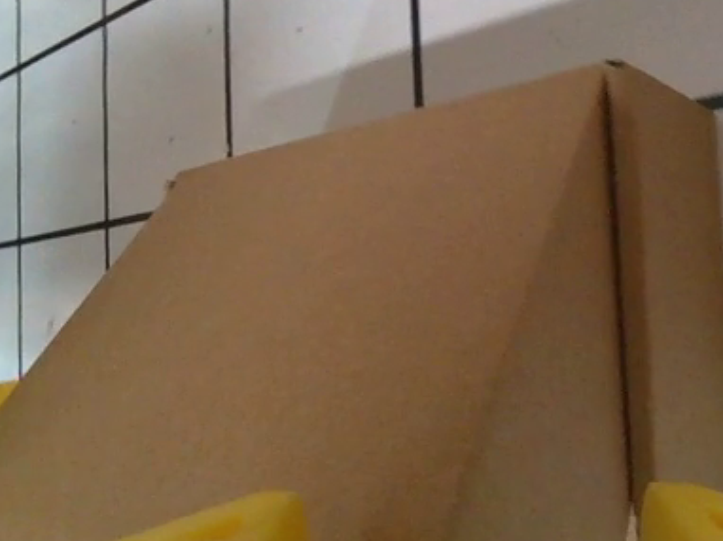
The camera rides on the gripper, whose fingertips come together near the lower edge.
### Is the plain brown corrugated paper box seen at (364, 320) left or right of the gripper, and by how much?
1.8cm to the left

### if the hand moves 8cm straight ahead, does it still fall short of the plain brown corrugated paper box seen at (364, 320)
No

